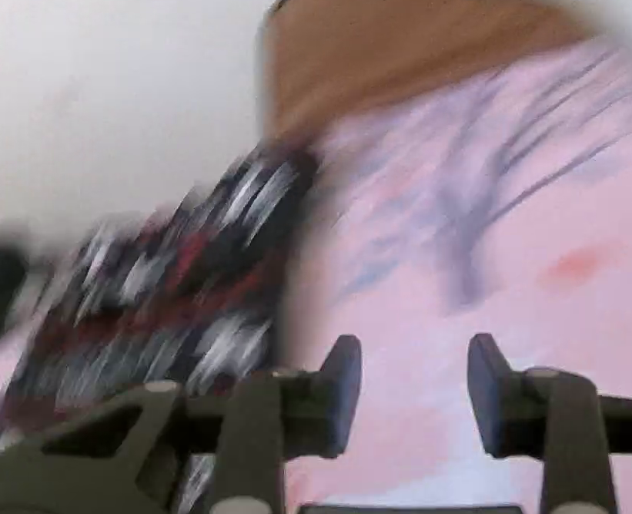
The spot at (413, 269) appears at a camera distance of 40.7 centimeters.
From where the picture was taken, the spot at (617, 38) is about 60.2 centimeters away.
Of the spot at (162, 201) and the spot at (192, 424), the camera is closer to the spot at (192, 424).
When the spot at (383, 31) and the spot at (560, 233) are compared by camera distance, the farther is the spot at (383, 31).
